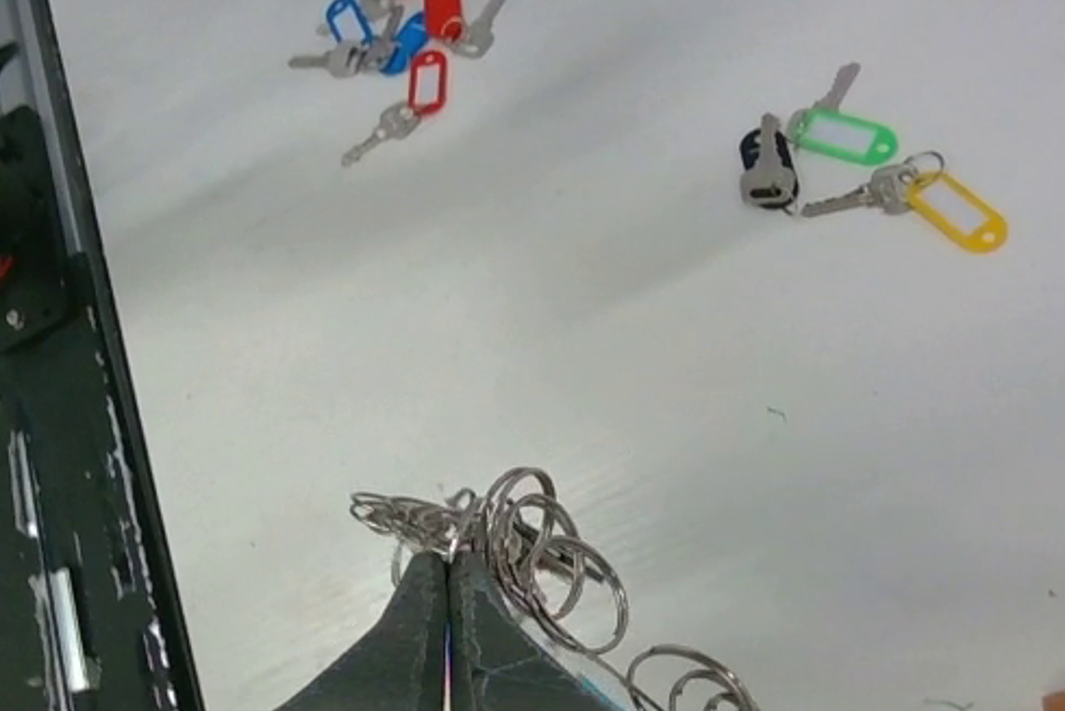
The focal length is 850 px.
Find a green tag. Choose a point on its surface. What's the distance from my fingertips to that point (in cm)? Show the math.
Where the fingertips would meet: pixel (449, 568), depth ≈ 14.9 cm
Green tag: pixel (835, 133), depth ≈ 41.1 cm
Forward = object depth − fingertip depth = 41.1 − 14.9 = 26.2 cm
Right of the fingertips ≈ 18.5 cm
Down from the fingertips ≈ -18.2 cm
Distance = √(forward² + right² + down²) = √(26.2² + 18.5² + (-18.2)²) = 36.9 cm
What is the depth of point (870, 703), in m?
0.33
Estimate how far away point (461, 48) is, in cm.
50.1
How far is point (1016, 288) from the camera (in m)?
0.36
